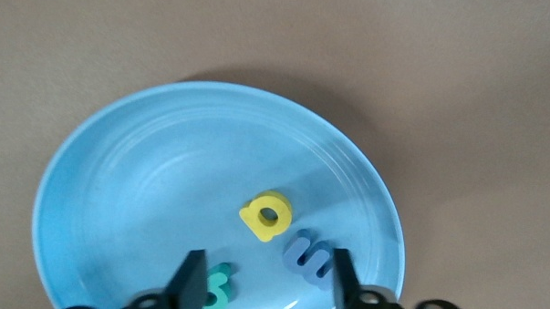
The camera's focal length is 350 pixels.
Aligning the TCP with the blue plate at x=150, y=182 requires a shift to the left.
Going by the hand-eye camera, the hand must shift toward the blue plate up.
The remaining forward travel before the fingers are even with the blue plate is 35 millimeters.
